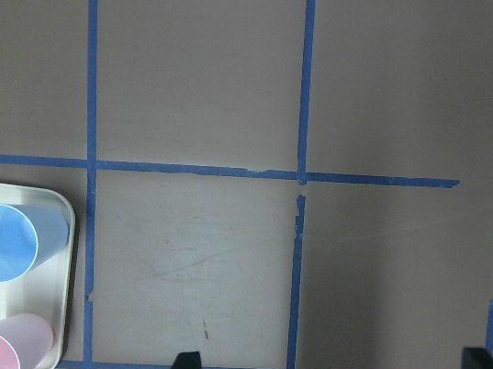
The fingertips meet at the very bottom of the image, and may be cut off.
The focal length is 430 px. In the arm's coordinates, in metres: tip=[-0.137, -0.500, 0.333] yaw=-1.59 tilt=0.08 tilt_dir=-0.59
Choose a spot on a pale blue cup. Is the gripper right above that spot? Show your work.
Pale blue cup: pixel (38, 239)
Where the gripper would land: (297, 242)
Offset right in the picture ≈ -0.250 m
Offset up in the picture ≈ 0.020 m
Picture right, in the arm's axes = (cos(yaw), sin(yaw)) = (cos(-1.59), sin(-1.59)) = (-0.019, -1.000)
Picture up, in the arm's axes = (-sin(yaw), cos(yaw)) = (1.000, -0.019)
Move = offset right × picture right + offset up × picture up = -0.250 × (-0.019, -1.000) + 0.020 × (1.000, -0.019) = (0.025, 0.250) m
Goal = tip + move = (-0.137, -0.500) + (0.025, 0.250) = (-0.112, -0.250) m
Length of the move = √(0.025² + 0.250²) = 0.251 m
Lined up (within 0.02 m)? 0.251 ≥ 0.02, so no
